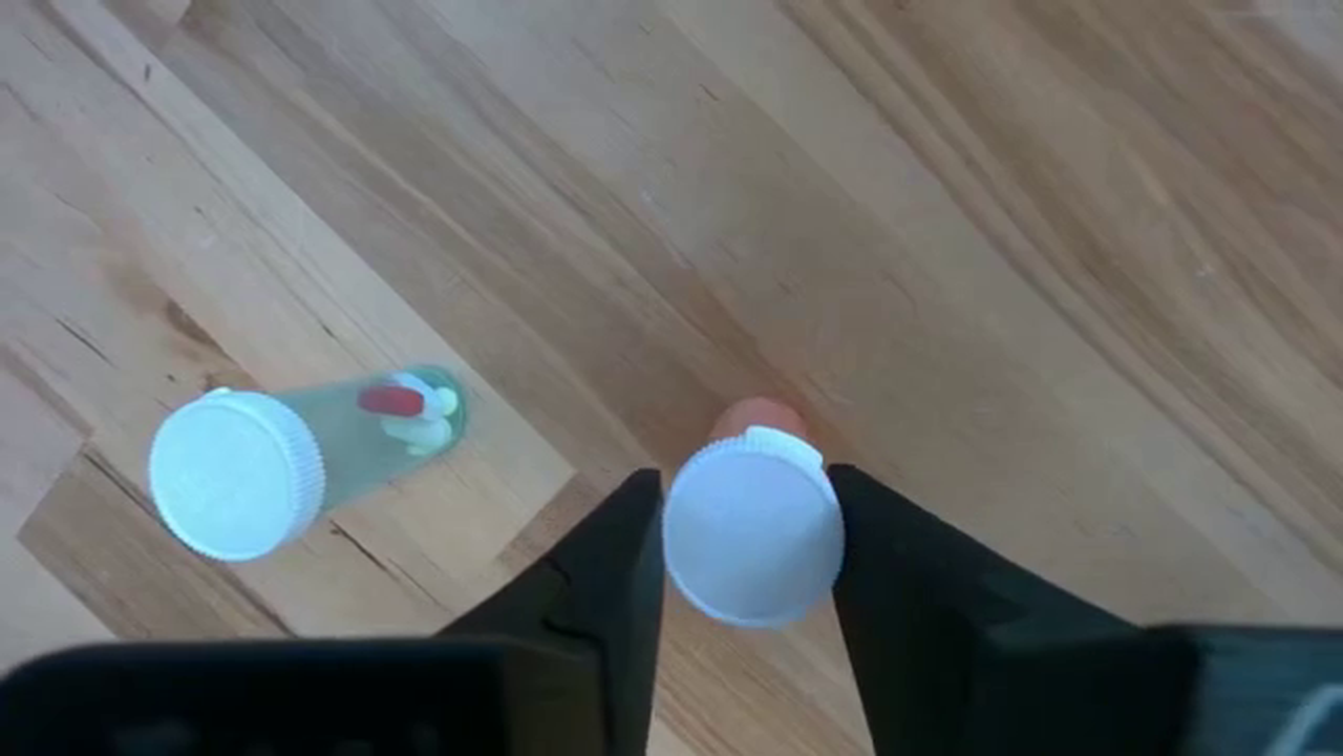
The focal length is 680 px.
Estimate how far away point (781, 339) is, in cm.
15.1
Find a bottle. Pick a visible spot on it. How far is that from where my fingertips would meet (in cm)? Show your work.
Where the fingertips would meet: pixel (752, 494), depth ≈ 10.9 cm
Bottle: pixel (263, 458), depth ≈ 10.5 cm
Ahead = object depth − fingertip depth = 10.5 − 10.9 = -0.4 cm
Right of the fingertips ≈ -7.6 cm
Down from the fingertips ≈ -0.6 cm
Total distance = √(ahead² + right² + down²) = √((-0.4)² + (-7.6)² + (-0.6)²) = 7.6 cm
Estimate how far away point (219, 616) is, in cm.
18.1
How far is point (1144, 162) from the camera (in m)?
0.136
